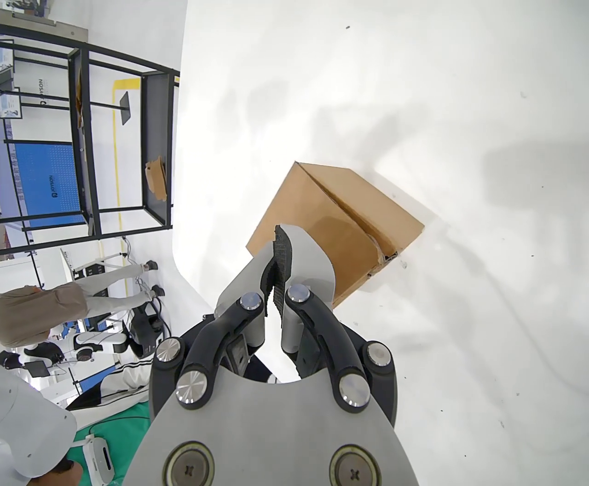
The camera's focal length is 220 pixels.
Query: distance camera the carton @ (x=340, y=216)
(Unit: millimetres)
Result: 123 mm.
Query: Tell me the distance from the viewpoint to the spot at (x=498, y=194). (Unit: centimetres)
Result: 13.0 cm.
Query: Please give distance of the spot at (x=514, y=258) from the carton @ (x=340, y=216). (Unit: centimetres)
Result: 12.0 cm.
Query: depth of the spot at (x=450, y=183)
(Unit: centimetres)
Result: 14.7 cm.
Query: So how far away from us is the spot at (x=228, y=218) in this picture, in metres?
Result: 0.326 m.
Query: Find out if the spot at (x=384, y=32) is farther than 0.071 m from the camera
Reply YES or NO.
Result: YES.
